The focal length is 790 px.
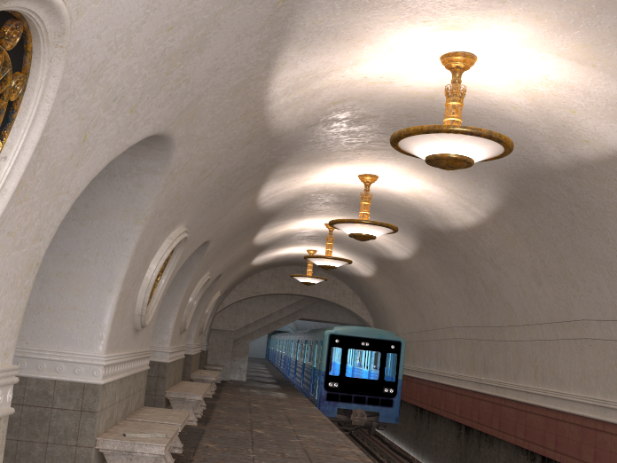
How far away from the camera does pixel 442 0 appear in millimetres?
5567

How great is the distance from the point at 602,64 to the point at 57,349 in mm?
5023

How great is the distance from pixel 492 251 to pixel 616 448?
3716mm

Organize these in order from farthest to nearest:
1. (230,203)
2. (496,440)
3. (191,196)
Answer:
(496,440) → (230,203) → (191,196)

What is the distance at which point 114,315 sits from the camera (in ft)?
22.6

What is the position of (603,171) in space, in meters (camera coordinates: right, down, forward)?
(2.84, -0.57, 7.70)

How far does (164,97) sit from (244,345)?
2339 cm

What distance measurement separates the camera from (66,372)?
6712 mm

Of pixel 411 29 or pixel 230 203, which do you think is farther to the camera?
pixel 230 203

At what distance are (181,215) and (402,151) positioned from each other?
2.48 m

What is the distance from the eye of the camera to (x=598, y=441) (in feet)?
31.2

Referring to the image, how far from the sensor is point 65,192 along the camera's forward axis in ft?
13.6

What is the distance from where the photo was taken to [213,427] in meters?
12.7

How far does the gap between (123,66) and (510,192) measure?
6757 millimetres

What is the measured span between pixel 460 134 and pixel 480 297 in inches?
316

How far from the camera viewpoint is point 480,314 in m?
14.0

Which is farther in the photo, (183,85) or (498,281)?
(498,281)

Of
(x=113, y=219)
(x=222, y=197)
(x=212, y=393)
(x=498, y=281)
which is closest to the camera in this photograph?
(x=113, y=219)

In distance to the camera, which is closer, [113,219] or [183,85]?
[183,85]

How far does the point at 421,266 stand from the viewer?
633 inches

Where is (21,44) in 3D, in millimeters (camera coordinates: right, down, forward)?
(-1072, -697, 2945)

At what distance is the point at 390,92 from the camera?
7.61m

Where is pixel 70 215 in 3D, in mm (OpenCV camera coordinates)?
(-2005, -130, 6583)
